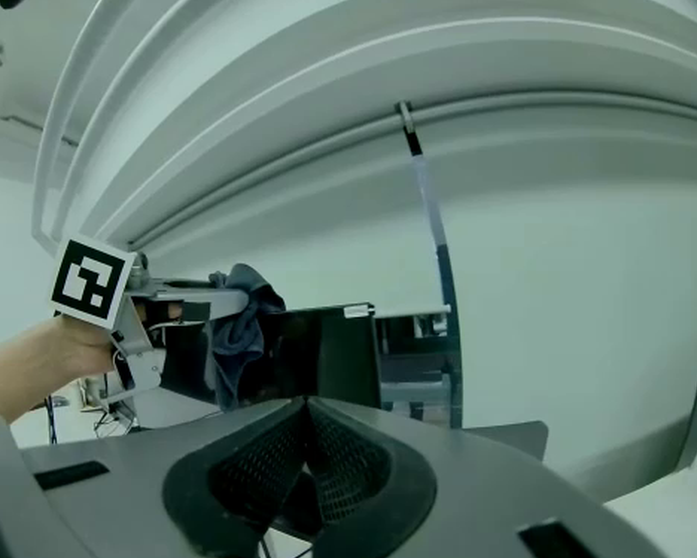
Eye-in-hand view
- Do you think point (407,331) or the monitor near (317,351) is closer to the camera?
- The monitor near (317,351).
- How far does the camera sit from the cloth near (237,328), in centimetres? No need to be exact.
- About 22 centimeters.
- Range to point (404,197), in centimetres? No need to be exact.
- About 65 centimeters.
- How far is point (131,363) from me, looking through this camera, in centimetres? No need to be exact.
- About 14 centimeters.
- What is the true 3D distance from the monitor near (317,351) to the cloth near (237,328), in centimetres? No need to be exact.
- About 9 centimeters.
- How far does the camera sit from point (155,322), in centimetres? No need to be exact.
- About 16 centimeters.
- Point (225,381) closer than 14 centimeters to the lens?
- No.
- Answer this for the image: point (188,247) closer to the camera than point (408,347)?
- No.
